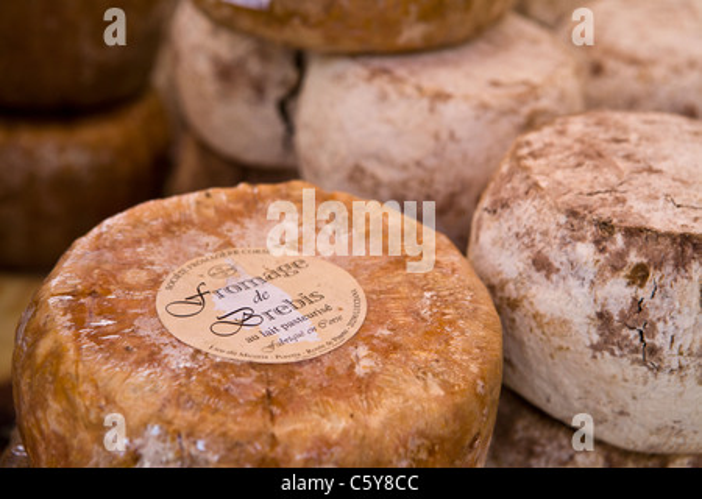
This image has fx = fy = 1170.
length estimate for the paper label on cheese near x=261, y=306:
85 mm
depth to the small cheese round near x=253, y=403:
425 mm
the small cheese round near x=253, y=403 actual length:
181 mm
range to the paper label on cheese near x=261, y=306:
473 mm
